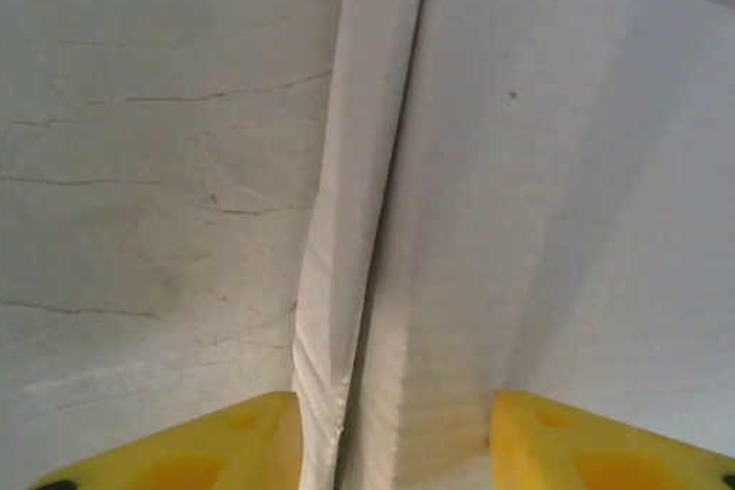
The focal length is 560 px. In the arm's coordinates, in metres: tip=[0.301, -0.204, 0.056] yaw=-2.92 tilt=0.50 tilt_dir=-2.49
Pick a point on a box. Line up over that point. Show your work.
Box: at (615, 226)
Going straight down, the gripper lands at: (395, 421)
Error right in the picture ≈ 0.048 m
Error up in the picture ≈ 0.027 m
Picture right, in the arm's axes = (cos(yaw), sin(yaw)) = (cos(-2.92), sin(-2.92)) = (-0.976, -0.220)
Picture up, in the arm's axes = (-sin(yaw), cos(yaw)) = (0.220, -0.976)
Move = error right × picture right + error up × picture up = 0.048 × (-0.976, -0.220) + 0.027 × (0.220, -0.976) = (-0.041, -0.037) m
Goal = tip + move = (0.301, -0.204) + (-0.041, -0.037) = (0.260, -0.241) m
Distance to move = √((-0.041)² + (-0.037)²) = 0.055 m
Lined up already (within 0.02 m)? 0.055 ≥ 0.02, so no
